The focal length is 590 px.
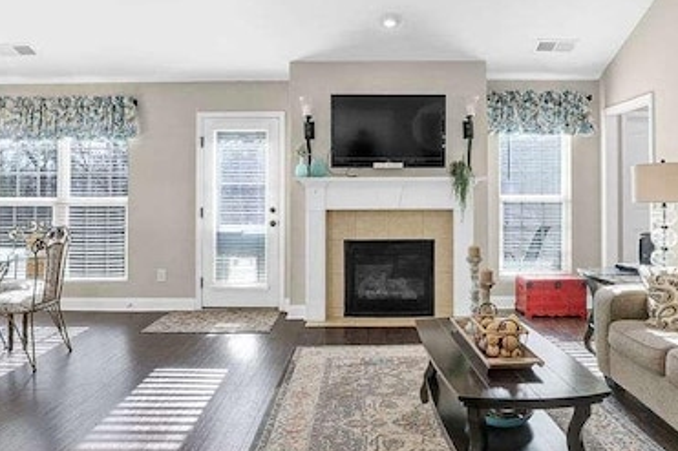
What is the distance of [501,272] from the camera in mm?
6354

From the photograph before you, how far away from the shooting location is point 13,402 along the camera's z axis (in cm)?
388

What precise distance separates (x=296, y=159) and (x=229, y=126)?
1.00 m

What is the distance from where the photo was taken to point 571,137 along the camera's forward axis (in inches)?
242

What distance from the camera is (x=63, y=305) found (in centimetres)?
666

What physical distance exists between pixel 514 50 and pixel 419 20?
109cm

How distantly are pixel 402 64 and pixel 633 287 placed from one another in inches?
122

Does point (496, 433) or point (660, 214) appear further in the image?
point (660, 214)

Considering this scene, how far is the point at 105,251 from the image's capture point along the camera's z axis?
6.65 metres

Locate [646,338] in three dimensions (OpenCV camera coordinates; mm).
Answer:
(1675, 613, 3205)

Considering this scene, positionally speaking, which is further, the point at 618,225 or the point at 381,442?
the point at 618,225

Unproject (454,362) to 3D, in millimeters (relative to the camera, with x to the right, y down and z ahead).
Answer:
(554, 646, 2867)

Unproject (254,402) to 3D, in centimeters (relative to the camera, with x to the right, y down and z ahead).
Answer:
(-51, 108, 380)

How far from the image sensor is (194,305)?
656cm

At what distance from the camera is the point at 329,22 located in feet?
17.0

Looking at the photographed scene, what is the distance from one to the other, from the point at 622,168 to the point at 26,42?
6089 millimetres

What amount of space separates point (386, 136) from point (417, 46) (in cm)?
91

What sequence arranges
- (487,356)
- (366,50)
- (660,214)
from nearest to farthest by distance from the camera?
(487,356), (660,214), (366,50)

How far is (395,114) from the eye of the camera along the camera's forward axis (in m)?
5.70

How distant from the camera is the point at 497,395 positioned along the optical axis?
2395 millimetres

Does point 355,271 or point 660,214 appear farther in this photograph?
point 355,271

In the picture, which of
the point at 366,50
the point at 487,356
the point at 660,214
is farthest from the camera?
the point at 366,50

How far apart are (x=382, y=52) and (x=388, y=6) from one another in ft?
2.41
